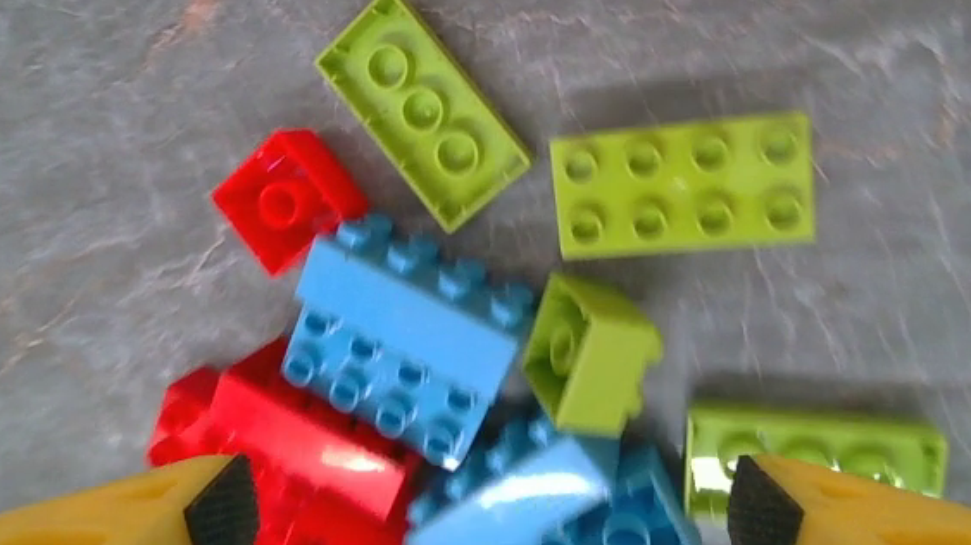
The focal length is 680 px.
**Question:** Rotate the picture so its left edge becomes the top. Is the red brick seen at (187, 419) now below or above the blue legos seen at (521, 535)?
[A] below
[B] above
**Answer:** B

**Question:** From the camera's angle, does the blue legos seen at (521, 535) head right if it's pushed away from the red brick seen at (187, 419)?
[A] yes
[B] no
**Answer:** A

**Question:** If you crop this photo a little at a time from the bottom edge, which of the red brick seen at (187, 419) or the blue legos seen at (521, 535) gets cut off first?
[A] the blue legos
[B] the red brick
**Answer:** A

